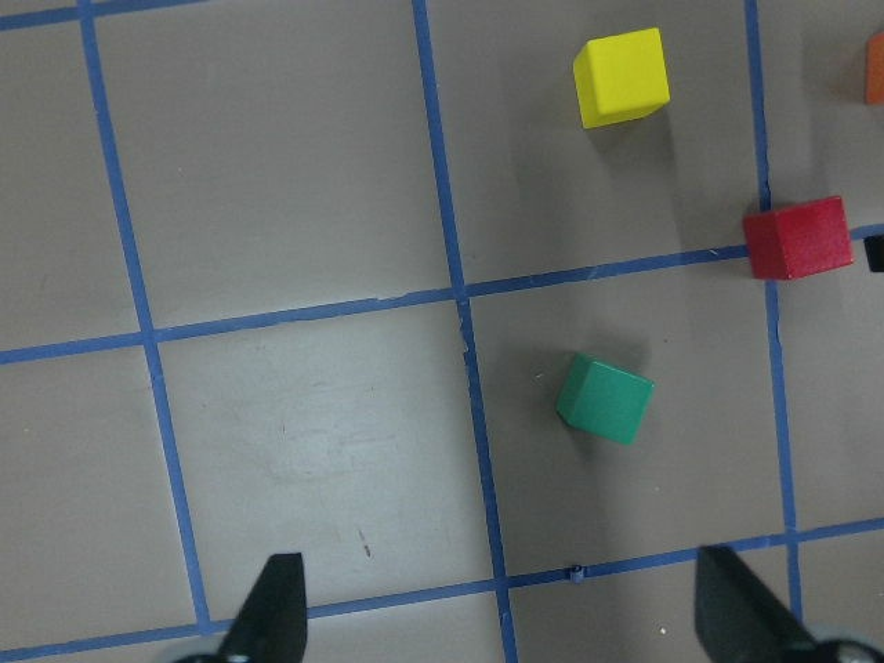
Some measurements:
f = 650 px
Hey, how wide's the yellow cube seen at (622, 82)?
Options: 110 mm | 59 mm
-> 59 mm
How wide does the green cube seen at (602, 399) measure?
Options: 214 mm | 112 mm | 59 mm | 406 mm
-> 59 mm
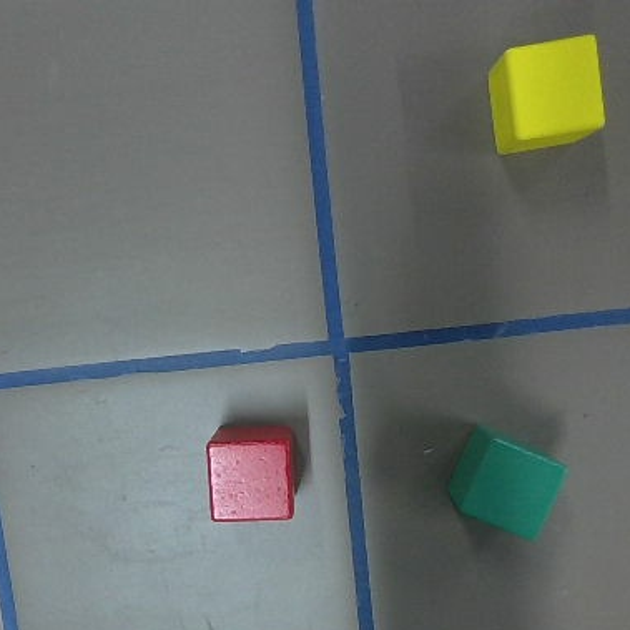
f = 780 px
Hey, how wide's the red block seen at (251, 457)?
Options: 51 mm | 78 mm
-> 51 mm
